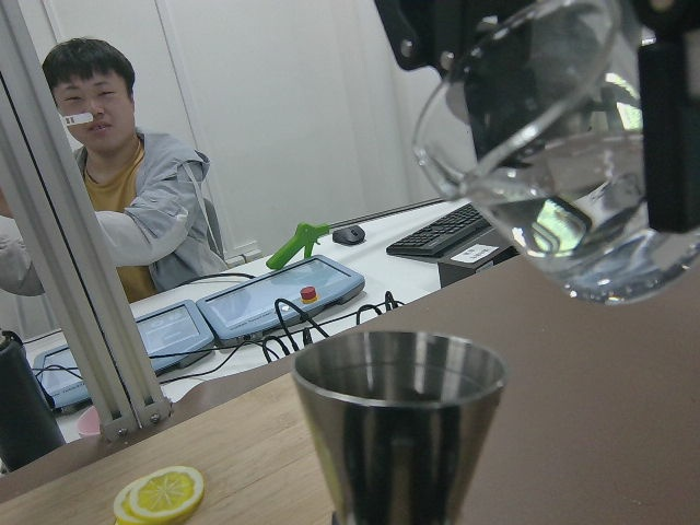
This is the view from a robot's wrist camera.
the jigger located at column 400, row 427 observed depth - 15 centimeters
proximity winner the point at column 590, row 118 vs the point at column 509, row 221 - The point at column 590, row 118
the point at column 266, row 177 range from camera - 259 centimeters
